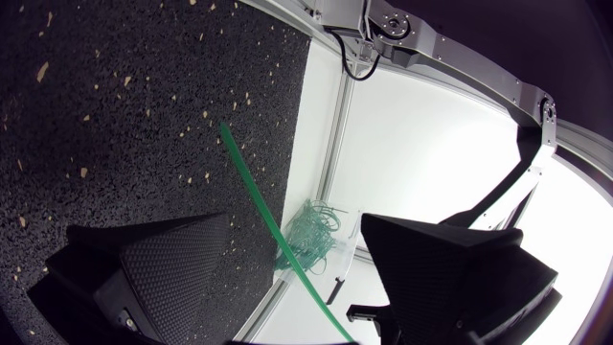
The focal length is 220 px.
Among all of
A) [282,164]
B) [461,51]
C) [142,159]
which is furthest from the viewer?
[282,164]

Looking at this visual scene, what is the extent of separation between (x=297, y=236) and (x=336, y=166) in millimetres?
350

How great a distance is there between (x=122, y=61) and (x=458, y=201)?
35.23 inches

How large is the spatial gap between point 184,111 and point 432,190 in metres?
0.773

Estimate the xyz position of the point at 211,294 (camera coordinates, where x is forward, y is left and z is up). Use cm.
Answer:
(23.9, 11.7, -18.1)

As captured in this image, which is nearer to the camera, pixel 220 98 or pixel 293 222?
pixel 220 98

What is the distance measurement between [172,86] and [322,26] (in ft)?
0.748

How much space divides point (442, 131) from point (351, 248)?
0.475 metres

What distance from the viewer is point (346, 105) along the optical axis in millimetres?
663

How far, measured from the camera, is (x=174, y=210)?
0.156m

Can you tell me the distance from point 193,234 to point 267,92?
0.204 m

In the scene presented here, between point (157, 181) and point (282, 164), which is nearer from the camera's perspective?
point (157, 181)

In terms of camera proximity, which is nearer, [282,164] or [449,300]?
[449,300]

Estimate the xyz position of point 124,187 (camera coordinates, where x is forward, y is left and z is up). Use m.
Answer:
(0.107, 0.110, -0.016)

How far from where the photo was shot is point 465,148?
569 millimetres

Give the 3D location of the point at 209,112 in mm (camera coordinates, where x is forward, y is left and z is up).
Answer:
(166, 73, 40)

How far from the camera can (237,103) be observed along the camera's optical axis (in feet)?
0.647

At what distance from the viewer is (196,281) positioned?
0.069 m

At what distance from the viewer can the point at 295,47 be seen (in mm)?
267

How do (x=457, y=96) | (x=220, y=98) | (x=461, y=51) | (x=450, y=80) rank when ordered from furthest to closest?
(x=457, y=96)
(x=450, y=80)
(x=461, y=51)
(x=220, y=98)

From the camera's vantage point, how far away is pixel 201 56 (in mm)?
136

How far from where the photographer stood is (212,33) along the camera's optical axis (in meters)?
0.136

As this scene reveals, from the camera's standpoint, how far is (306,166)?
0.552m
